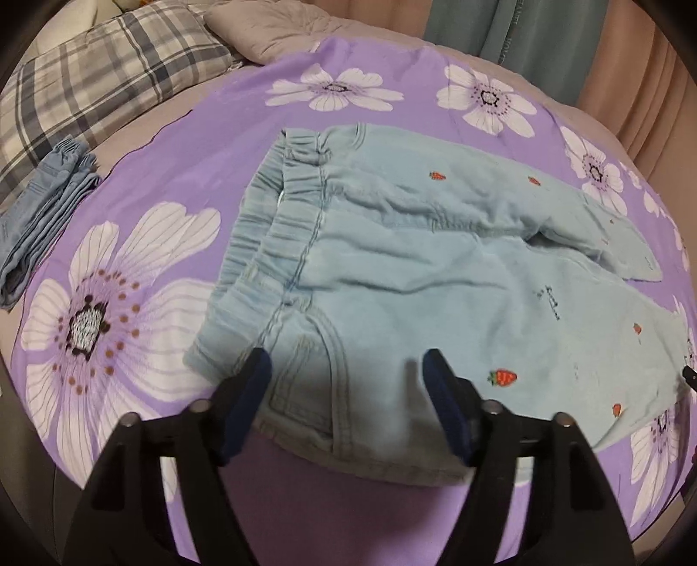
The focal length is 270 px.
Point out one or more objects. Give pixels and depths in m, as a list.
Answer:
- bed [174, 144]: 0.240 m

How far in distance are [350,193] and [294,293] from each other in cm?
9.1

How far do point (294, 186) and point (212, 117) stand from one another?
241mm

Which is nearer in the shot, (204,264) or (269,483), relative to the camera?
(269,483)

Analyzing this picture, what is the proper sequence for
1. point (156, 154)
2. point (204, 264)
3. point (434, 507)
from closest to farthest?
point (434, 507), point (204, 264), point (156, 154)

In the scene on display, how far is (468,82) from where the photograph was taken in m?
0.398

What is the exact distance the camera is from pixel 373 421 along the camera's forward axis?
114 mm

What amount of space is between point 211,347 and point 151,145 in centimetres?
29.8

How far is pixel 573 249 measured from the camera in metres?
0.205

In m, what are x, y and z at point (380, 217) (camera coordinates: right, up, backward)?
(0.023, 0.049, -0.186)

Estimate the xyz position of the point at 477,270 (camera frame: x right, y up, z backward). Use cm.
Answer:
(9.0, 1.1, -17.2)

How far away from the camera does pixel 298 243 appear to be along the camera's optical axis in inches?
6.41

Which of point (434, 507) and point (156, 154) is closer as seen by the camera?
point (434, 507)

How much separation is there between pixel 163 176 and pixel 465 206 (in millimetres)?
283

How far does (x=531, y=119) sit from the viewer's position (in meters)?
0.376

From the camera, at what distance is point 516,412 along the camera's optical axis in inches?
4.70

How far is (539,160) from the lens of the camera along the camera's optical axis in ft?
1.091

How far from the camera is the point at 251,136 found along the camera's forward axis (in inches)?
9.95
